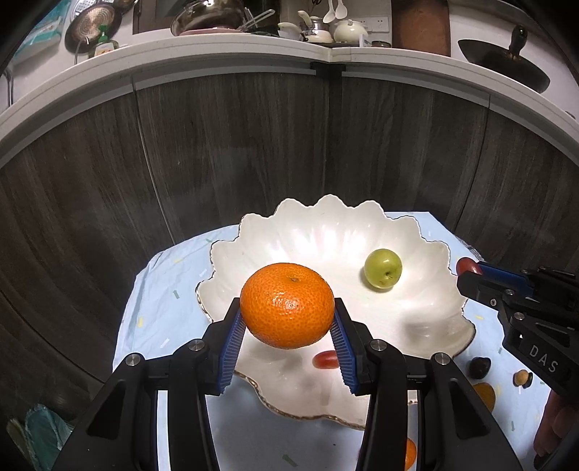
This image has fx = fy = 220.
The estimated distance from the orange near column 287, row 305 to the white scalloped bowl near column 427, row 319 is 21cm.
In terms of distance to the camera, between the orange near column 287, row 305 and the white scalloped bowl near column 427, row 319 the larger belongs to the white scalloped bowl.
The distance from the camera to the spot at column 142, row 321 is 22cm.
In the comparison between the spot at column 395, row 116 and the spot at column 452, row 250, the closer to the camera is the spot at column 452, row 250.
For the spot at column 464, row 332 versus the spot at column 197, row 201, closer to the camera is the spot at column 464, row 332.
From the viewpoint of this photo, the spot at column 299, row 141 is 49cm away.
